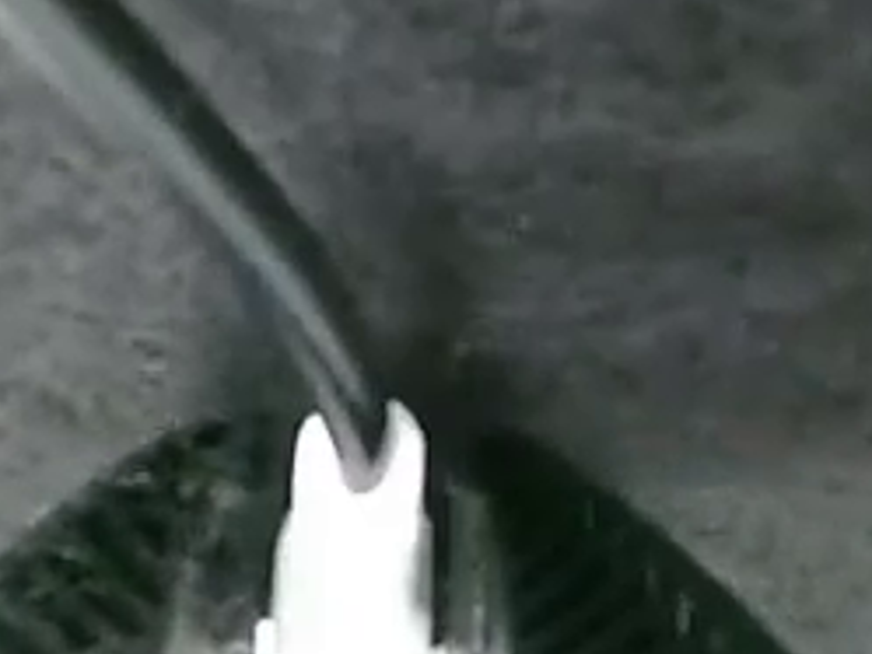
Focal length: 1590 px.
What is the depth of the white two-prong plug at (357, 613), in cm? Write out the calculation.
Actual size ≈ 1.2 cm
Edges: (271, 609), (432, 618)
Size in the image = √((432 - 271)² + (618 - 609)²) = 161 px
Distance from the camera = focal length × actual size / size in the image = 1590 × 1.2 / 161 = 11.9 cm
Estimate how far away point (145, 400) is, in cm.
11.9
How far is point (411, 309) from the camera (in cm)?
10.7
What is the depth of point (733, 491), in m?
0.123
